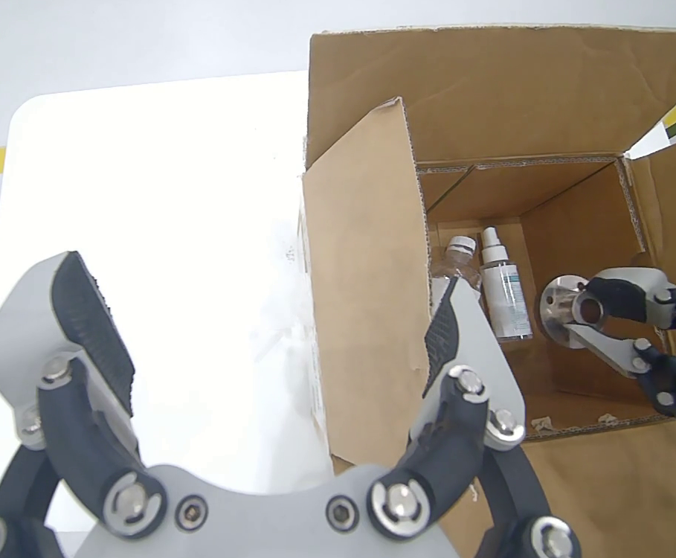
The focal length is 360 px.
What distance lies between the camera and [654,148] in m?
0.572

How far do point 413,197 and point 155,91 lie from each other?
46.4cm

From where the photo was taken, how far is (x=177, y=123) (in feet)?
1.519

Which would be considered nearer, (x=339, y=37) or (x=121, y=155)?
(x=339, y=37)

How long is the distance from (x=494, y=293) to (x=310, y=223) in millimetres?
267

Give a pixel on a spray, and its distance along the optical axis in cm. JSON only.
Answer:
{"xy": [502, 289], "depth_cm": 45.5}

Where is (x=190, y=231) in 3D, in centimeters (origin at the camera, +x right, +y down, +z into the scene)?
(-19.5, -6.2, 44.4)

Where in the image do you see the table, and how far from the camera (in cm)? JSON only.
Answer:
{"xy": [144, 178], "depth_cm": 44.2}

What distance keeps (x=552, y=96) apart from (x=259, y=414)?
0.420m

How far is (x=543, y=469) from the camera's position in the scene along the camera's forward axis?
28.5cm

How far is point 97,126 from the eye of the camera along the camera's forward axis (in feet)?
1.448

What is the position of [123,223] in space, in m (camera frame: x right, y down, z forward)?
(-0.284, -0.074, 0.428)

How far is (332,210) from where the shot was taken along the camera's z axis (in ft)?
0.889

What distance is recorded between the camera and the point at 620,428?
0.313m

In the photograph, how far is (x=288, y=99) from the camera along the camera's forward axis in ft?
1.638

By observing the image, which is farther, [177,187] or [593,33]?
[177,187]

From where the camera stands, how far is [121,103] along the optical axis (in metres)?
0.454

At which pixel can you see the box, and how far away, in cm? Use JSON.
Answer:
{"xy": [364, 254], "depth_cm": 23.9}

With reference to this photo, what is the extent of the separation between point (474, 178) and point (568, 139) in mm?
80

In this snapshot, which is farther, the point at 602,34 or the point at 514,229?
the point at 514,229
